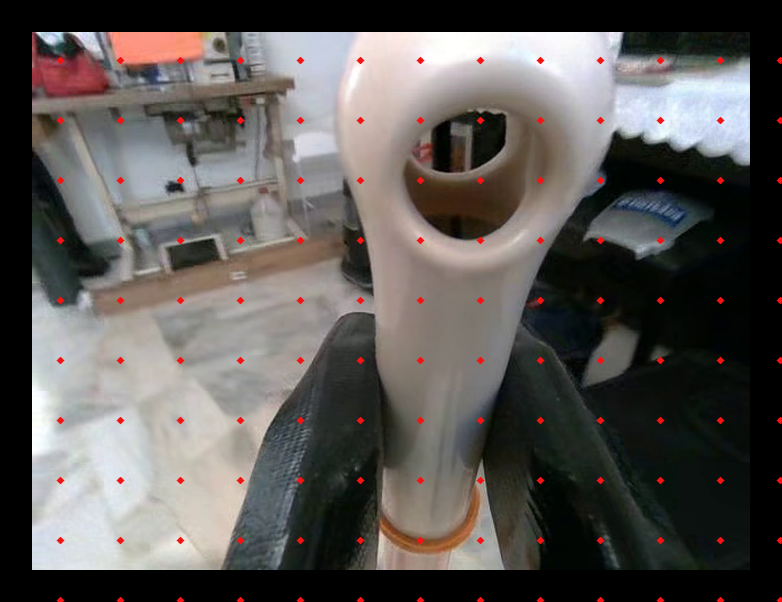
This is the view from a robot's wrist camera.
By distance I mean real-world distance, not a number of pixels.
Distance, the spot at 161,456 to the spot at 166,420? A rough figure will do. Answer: 12 cm
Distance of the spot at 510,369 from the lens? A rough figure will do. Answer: 8 cm
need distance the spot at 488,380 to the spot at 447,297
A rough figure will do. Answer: 2 cm
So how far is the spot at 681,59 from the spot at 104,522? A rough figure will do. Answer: 160 cm
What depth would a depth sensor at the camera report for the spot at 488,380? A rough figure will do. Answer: 7 cm
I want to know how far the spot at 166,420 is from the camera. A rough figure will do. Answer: 117 cm
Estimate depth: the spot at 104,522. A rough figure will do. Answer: 95 cm
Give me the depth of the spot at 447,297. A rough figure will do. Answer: 6 cm
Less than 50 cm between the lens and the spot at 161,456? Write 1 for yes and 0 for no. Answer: 0
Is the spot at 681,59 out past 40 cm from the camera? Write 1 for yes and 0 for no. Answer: 1
